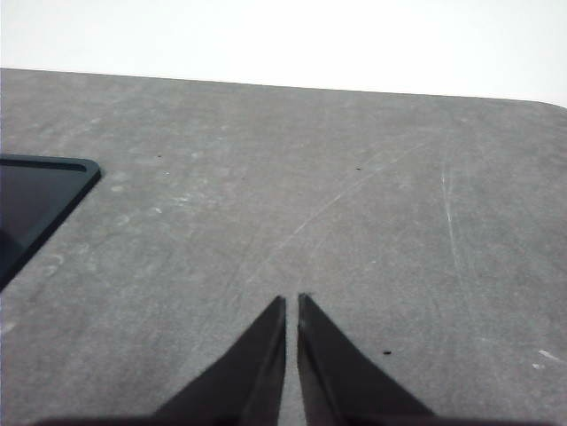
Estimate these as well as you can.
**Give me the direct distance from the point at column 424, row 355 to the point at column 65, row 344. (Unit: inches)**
8.7 inches

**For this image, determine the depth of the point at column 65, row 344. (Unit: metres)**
The point at column 65, row 344 sits about 0.244 metres away.

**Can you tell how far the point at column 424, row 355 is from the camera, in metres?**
It's 0.252 metres away.

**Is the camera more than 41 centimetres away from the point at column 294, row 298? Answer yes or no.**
no

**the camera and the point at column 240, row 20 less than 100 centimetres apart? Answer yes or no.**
yes

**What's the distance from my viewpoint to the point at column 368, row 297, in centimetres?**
Roughly 29.0 centimetres.

